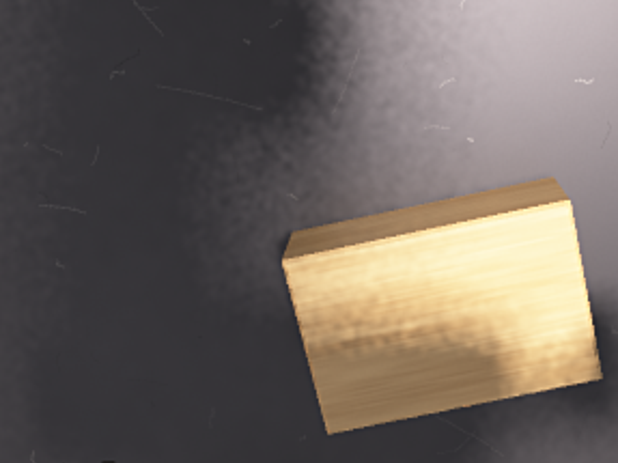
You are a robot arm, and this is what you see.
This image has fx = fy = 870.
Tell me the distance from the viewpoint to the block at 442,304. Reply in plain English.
It's roughly 0.210 meters from the lens.

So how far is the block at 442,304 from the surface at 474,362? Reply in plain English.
My estimate is 0.017 meters.

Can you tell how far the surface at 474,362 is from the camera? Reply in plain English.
0.214 meters, roughly.

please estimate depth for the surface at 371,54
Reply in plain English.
0.217 meters, roughly.

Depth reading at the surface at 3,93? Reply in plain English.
Roughly 0.230 meters from the viewpoint.

